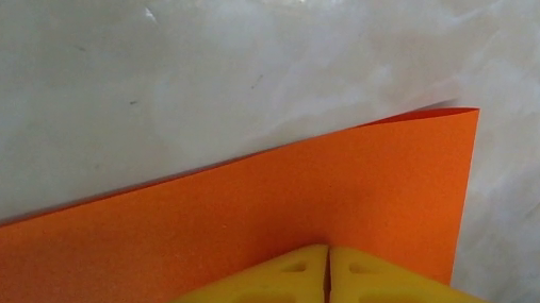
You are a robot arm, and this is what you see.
Relative to my fingers, the orange sheet at pixel (81, 272) is on my left.
